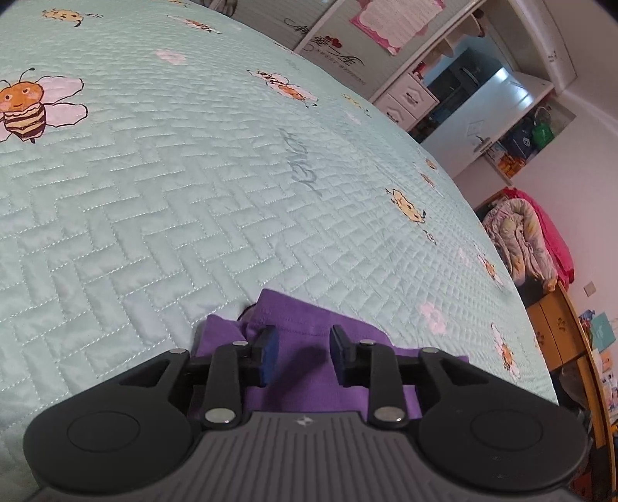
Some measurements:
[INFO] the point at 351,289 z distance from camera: 10.0 inches
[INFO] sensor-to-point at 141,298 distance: 5.2 inches
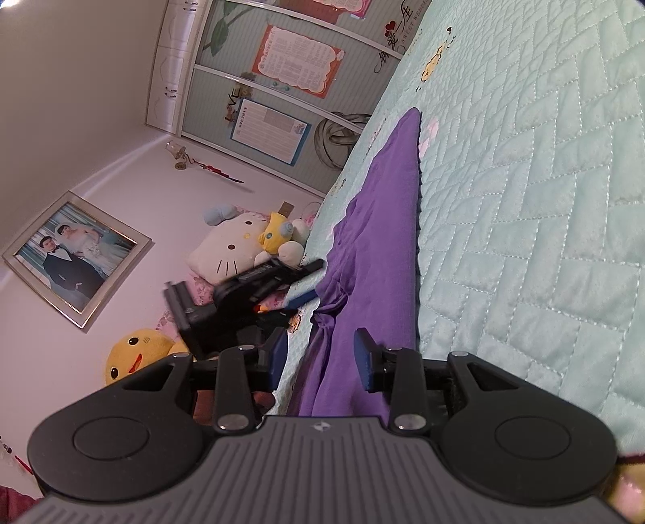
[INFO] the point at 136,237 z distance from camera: 64.7 inches
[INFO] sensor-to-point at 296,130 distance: 90.0 inches
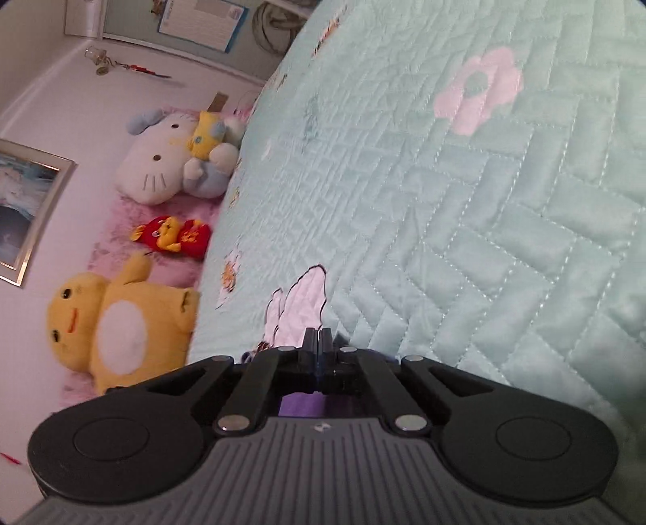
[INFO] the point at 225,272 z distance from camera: 22.7 inches
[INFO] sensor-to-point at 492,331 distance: 3.5 inches
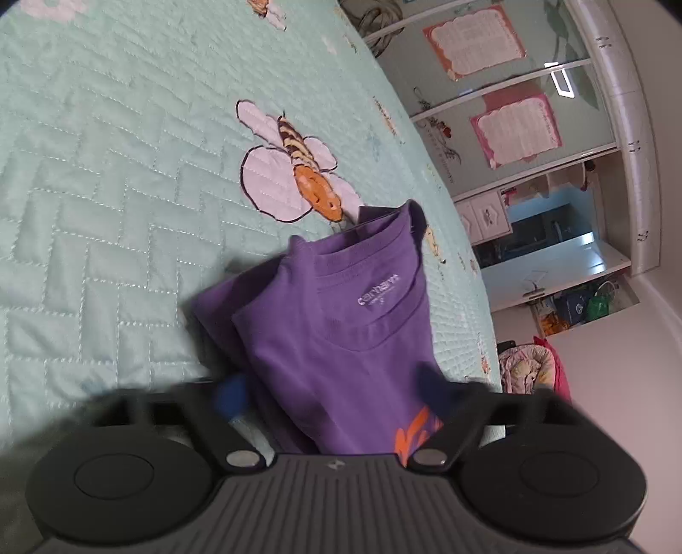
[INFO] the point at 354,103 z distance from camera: 18.8 inches
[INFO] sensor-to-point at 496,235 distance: 90.9 inches
